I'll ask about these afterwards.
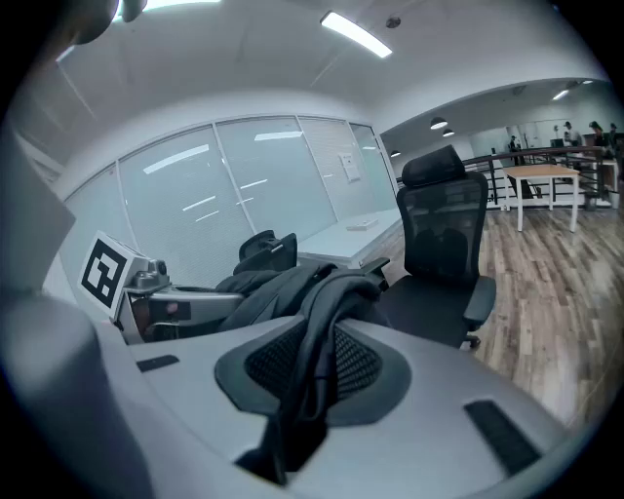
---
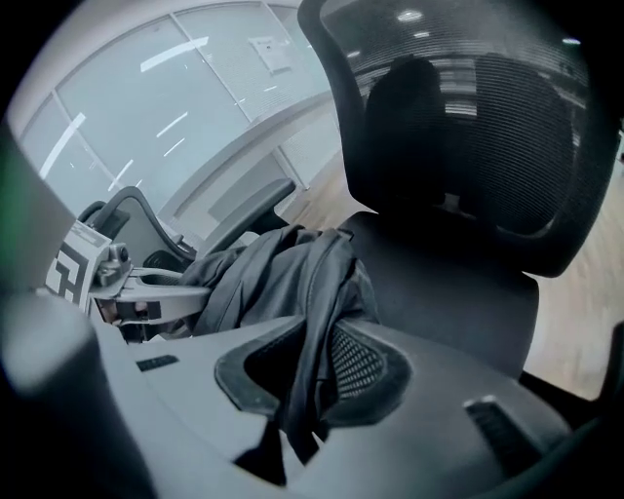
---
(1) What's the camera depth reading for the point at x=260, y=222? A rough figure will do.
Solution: 0.28 m
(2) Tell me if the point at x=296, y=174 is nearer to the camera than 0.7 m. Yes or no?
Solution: No
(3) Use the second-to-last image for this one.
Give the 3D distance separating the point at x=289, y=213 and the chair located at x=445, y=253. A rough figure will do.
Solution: 1.45 m
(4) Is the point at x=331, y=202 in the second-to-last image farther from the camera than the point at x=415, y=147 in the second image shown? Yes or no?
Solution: Yes
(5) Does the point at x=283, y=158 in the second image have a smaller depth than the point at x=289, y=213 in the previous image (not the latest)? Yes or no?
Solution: Yes
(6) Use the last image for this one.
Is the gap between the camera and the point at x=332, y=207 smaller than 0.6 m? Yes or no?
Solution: No
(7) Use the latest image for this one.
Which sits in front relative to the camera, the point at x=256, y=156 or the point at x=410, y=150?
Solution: The point at x=410, y=150
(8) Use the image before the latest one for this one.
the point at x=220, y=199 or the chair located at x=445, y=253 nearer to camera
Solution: The chair located at x=445, y=253
